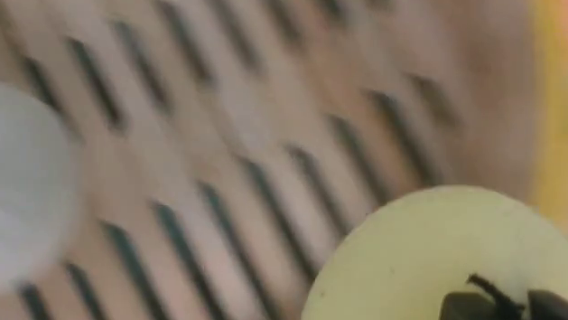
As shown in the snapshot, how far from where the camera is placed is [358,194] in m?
0.229

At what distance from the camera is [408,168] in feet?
0.777

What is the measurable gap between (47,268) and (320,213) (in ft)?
0.246

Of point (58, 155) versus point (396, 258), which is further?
point (58, 155)

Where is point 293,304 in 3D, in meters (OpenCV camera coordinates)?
(0.003, 0.039, 0.221)

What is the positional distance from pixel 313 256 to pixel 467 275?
11.0cm

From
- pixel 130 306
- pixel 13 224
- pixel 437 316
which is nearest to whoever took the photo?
pixel 437 316

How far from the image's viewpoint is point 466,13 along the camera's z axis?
0.789ft

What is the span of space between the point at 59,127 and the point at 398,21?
0.106 metres

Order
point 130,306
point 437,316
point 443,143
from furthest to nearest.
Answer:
point 443,143 > point 130,306 > point 437,316

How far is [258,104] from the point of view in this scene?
22.9 cm

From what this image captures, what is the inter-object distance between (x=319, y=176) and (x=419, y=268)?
0.112 metres

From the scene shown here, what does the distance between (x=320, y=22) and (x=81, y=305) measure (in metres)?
0.104

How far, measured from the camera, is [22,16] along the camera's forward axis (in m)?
0.219

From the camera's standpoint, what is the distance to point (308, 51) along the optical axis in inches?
9.28

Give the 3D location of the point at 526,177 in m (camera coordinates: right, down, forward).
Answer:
(0.059, 0.004, 0.212)

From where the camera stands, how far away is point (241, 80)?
22.9 cm

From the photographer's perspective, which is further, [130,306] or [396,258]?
[130,306]

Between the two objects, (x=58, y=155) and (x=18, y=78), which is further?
(x=18, y=78)

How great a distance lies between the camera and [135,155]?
0.219 m

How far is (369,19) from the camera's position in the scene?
0.791ft

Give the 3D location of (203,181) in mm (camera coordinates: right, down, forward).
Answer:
(-22, 6, 222)
